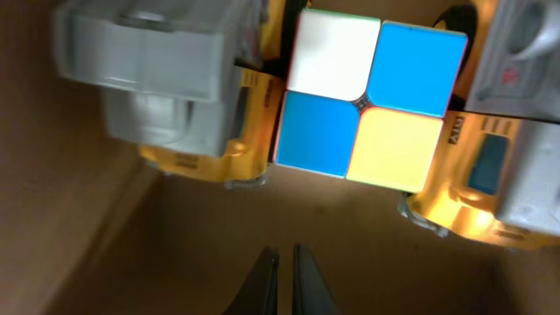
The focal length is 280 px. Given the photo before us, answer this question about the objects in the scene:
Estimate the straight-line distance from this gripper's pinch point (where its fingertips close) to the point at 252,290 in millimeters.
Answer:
32

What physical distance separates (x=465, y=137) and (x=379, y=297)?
0.342ft

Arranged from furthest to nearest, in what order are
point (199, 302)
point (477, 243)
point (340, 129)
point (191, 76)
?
point (199, 302)
point (477, 243)
point (340, 129)
point (191, 76)

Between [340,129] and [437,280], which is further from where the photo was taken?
[437,280]

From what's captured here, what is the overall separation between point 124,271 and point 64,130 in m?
0.09

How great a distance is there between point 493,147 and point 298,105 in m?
0.06

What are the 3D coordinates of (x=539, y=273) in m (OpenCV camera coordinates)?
(0.112, 0.050, 0.121)

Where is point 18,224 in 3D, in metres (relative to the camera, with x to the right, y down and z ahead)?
(-0.073, 0.019, 0.079)

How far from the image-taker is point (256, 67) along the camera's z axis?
94 millimetres

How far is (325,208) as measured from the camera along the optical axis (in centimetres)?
15.0

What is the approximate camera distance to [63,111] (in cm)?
8.7

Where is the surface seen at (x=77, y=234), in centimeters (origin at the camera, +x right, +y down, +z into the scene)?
(-7.4, 2.9, 10.4)

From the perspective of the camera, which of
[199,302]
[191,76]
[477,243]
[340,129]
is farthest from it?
[199,302]

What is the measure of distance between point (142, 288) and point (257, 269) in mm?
117

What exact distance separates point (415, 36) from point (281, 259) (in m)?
0.13

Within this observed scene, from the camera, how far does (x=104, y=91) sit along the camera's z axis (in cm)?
7.9

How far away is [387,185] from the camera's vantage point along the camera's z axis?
0.306 feet

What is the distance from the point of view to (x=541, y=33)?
7.1 centimetres

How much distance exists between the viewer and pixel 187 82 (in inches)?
2.73

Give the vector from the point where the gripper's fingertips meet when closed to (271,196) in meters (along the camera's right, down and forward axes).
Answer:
(-0.003, -0.013, 0.058)

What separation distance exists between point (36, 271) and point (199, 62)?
0.09m

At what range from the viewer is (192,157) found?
10.4 centimetres

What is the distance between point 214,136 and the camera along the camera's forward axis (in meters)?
0.08

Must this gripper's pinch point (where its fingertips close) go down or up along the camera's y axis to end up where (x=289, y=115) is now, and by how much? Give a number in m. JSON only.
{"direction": "up", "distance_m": 0.048}

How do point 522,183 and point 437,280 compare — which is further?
point 437,280

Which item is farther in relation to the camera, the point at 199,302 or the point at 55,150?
the point at 199,302

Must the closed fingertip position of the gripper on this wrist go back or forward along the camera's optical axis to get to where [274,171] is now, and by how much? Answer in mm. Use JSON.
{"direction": "forward", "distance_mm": 55}
